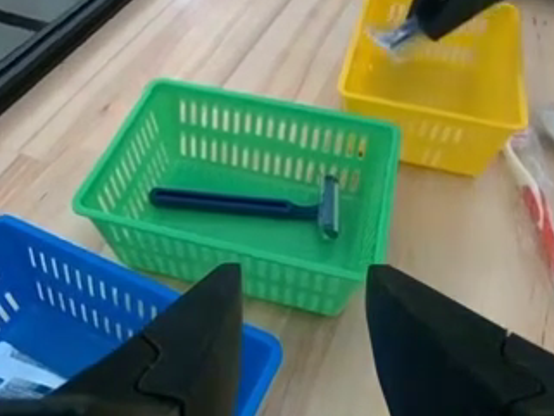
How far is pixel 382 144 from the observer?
32.4 cm

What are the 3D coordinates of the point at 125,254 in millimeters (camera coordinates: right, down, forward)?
(-81, 25, 296)

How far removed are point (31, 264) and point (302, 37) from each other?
31.2 cm

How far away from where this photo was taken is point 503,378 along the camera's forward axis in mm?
64

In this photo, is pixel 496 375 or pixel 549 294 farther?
pixel 549 294

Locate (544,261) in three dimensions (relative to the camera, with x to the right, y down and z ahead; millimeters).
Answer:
(158, 31, 336)

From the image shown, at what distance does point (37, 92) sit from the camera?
412mm

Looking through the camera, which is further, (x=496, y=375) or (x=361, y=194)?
(x=361, y=194)

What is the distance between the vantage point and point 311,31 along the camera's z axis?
19.28 inches

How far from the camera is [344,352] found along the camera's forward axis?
28.8cm

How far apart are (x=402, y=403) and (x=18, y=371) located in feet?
0.743

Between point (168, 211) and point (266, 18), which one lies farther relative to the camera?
point (266, 18)

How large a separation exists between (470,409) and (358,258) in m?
0.232

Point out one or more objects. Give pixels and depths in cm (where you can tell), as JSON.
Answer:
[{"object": "green bin", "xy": [216, 254]}, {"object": "small packet", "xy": [4, 382], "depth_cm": 25.5}, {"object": "blue razor", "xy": [244, 204], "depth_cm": 33.6}]

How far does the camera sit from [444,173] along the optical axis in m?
0.380

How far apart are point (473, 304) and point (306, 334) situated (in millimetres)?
96

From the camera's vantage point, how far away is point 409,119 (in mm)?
345

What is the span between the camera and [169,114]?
1.132 ft
